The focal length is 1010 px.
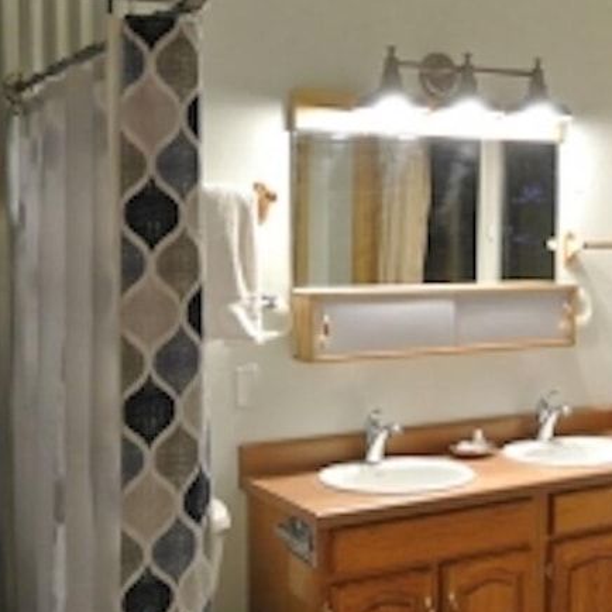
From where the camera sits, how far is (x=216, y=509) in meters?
2.82

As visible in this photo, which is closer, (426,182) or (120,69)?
(120,69)

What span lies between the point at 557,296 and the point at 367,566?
55.0 inches

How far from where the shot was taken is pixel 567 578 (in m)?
3.25

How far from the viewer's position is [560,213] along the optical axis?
3.80 m

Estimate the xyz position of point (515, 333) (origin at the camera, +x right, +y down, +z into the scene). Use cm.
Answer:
(75, 10, 366)

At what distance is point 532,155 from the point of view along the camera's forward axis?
146 inches

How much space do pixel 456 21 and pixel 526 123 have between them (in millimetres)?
439

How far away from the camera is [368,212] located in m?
3.36

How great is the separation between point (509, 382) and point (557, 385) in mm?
234

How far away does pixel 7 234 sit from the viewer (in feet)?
8.18

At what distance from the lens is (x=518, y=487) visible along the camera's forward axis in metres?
3.10

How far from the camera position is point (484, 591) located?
122 inches

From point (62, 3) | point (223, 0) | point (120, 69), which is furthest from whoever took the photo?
point (223, 0)

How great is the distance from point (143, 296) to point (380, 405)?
5.93 ft

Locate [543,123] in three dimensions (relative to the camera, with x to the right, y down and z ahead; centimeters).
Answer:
(85, -65, 368)

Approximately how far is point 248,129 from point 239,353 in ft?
2.30

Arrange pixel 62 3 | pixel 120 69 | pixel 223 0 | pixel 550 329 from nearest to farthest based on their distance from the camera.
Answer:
pixel 120 69, pixel 62 3, pixel 223 0, pixel 550 329

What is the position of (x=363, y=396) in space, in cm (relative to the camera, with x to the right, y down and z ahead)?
(19, 31, 343)

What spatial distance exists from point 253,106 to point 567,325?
57.8 inches

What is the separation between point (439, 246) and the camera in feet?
11.5

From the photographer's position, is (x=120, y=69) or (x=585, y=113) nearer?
(x=120, y=69)
